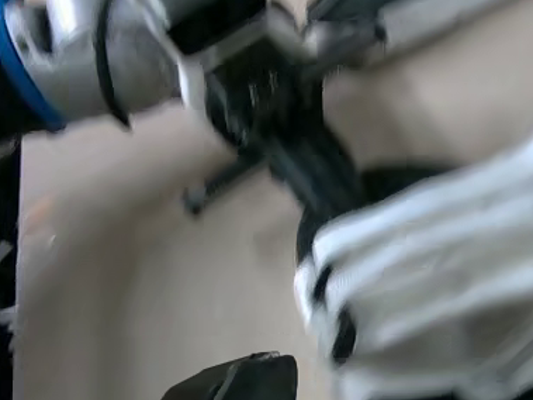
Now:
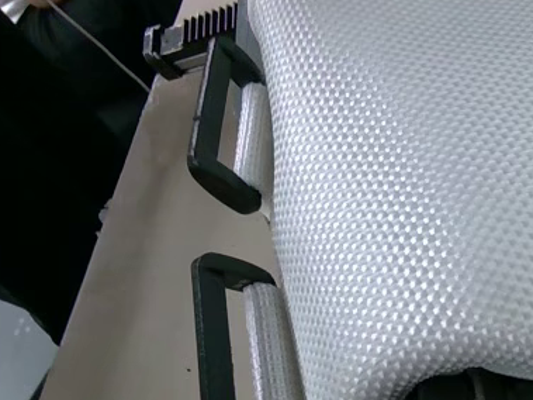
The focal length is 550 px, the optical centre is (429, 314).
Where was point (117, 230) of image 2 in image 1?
[41, 331]
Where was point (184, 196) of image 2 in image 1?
[92, 296]
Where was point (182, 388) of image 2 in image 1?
out of view
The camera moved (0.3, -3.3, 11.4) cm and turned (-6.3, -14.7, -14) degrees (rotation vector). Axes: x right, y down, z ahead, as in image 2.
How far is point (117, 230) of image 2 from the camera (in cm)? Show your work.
In image 1: (41, 331)
Lens distortion: too large to triangulate
Depth by eye ≈ 21.2 cm
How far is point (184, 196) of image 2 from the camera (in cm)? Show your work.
In image 1: (92, 296)
Lens distortion: small
Without the rotation = (92, 296) rotated by (6.3, 14.7, 14) degrees = (278, 183)
Disparity in x = 278 - 184 = 94 px
Pixels from centre = 278 - 429 = -151 px
Depth = (focal length × move right - pixels from centre × move ahead) / disparity = (550 × 0.3 - (-151) × 11.4) / 94 = (165 - (-1721.4)) / 94 = 1886.4 / 94 = 20.1 cm
